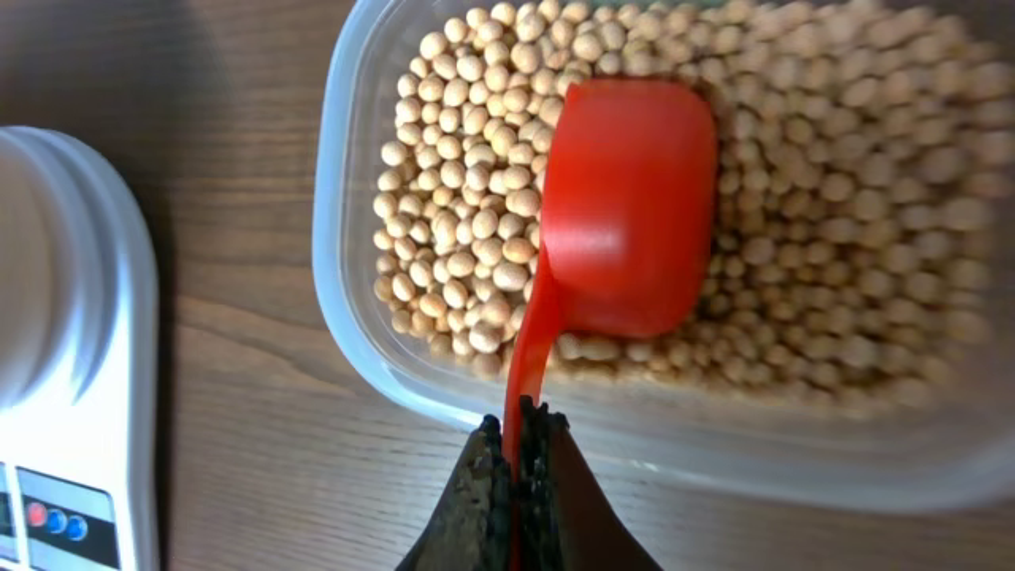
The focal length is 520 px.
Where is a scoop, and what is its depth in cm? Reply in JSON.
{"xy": [625, 229], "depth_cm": 10.6}
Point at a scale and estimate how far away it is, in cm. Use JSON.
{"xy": [80, 295], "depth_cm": 20.8}
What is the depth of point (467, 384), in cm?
12.6
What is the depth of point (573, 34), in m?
0.128
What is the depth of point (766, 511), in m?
0.165
